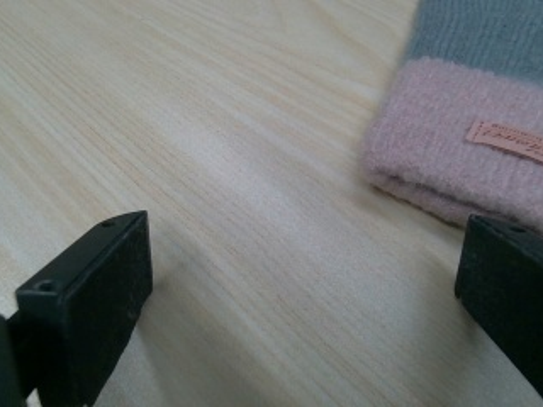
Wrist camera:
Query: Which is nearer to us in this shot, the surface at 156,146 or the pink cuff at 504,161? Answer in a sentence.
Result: Comparing the surface at 156,146 with the pink cuff at 504,161, the nearer to the camera is the pink cuff at 504,161.
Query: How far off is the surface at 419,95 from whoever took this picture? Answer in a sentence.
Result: In camera coordinates, the surface at 419,95 has a depth of 11.4cm.
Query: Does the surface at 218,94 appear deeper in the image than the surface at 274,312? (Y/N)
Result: Y
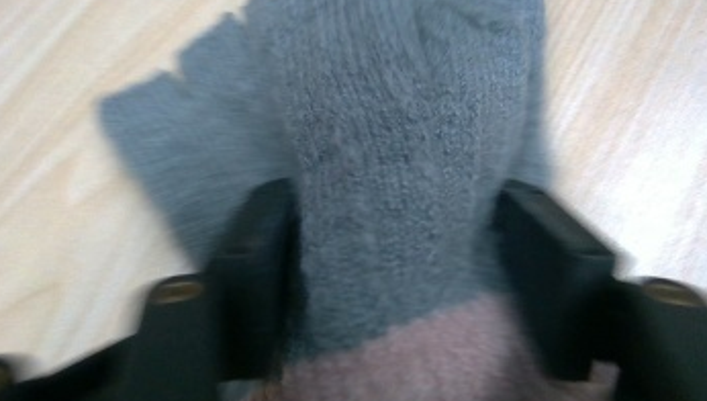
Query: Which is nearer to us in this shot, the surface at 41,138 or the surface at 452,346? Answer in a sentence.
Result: Comparing the surface at 41,138 with the surface at 452,346, the nearer to the camera is the surface at 452,346.
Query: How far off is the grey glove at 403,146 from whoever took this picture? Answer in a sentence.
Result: In camera coordinates, the grey glove at 403,146 has a depth of 9.0cm.
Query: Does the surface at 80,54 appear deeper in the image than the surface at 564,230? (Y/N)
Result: Y
